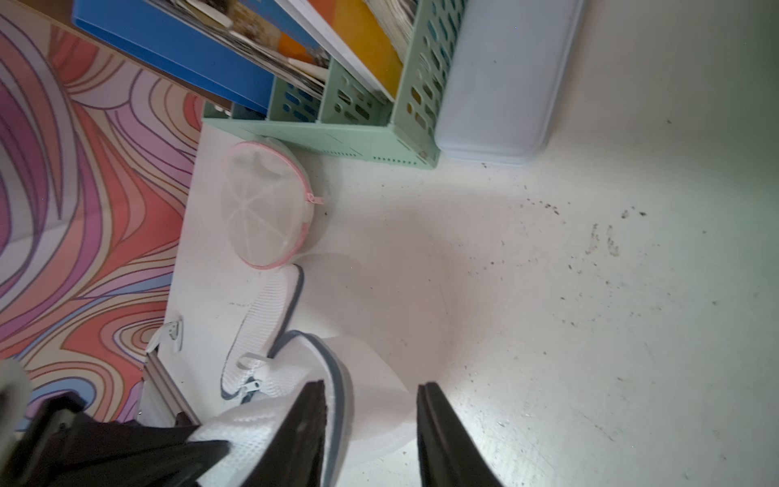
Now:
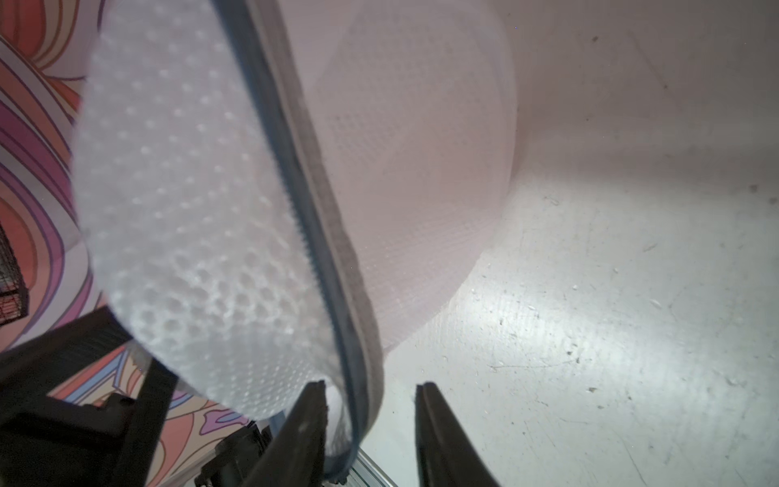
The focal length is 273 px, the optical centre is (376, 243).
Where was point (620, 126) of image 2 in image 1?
[435, 323]
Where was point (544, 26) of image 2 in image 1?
[418, 265]
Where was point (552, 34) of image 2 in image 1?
[420, 270]
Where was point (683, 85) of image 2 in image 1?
[455, 318]
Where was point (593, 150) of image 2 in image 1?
[425, 329]
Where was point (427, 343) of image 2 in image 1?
hidden
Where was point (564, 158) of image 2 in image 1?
[415, 326]
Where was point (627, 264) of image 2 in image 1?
hidden
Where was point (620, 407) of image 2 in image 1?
[416, 468]
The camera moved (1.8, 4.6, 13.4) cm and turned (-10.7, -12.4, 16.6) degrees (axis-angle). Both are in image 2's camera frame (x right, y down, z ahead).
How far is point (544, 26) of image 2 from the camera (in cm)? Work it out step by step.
In image 1: (418, 265)
Lens distortion: small, but non-square pixels can throw off triangulation
Estimated depth ≈ 13.2 cm
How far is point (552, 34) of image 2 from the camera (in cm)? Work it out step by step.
In image 1: (420, 270)
Lens distortion: small, but non-square pixels can throw off triangulation
Estimated depth ≈ 13.0 cm
